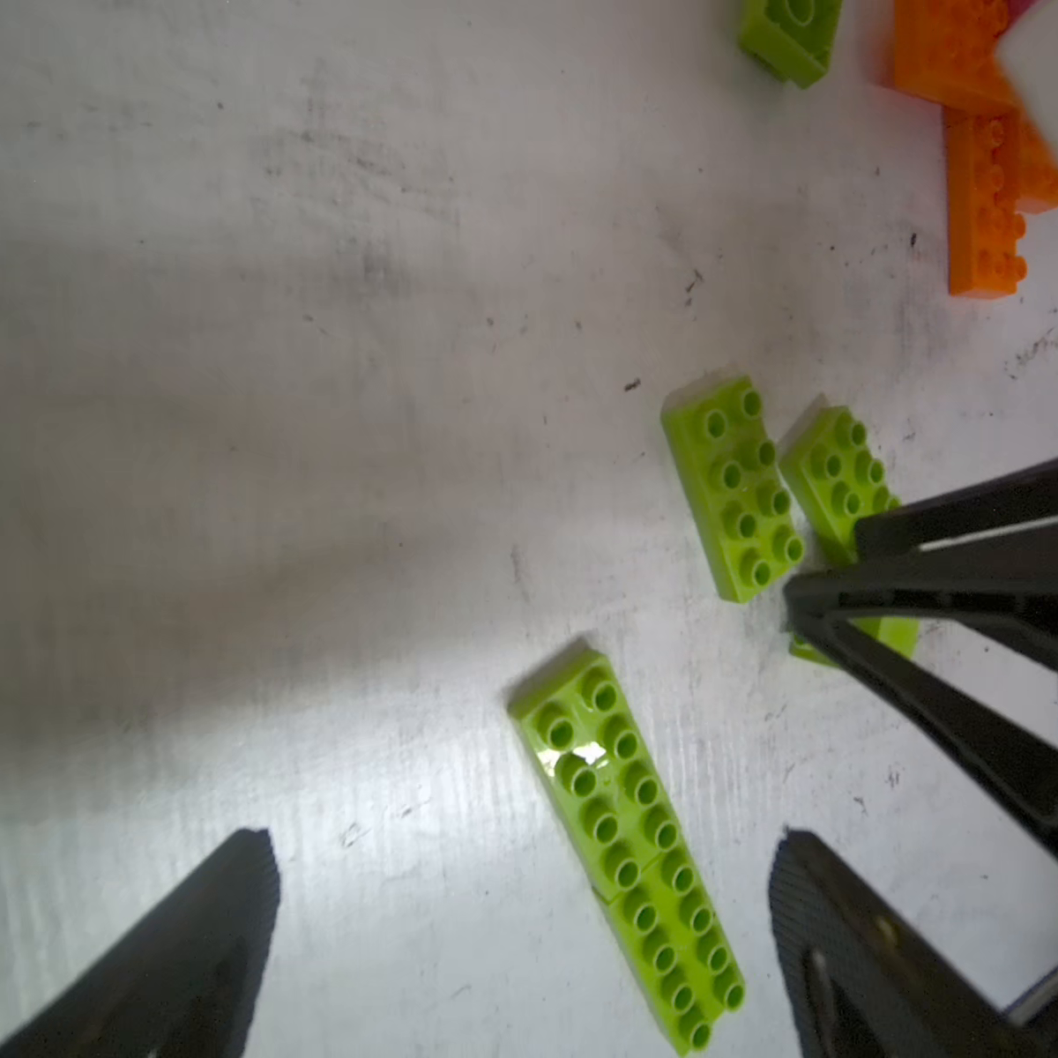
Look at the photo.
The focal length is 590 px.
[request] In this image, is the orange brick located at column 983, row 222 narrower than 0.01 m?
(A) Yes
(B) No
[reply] (B) No
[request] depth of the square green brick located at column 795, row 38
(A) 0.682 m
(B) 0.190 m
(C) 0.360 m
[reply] (B) 0.190 m
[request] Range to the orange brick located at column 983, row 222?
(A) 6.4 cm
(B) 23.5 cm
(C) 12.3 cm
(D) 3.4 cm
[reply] (B) 23.5 cm
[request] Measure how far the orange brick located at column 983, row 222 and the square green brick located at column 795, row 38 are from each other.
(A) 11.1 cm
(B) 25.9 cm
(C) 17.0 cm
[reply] (A) 11.1 cm
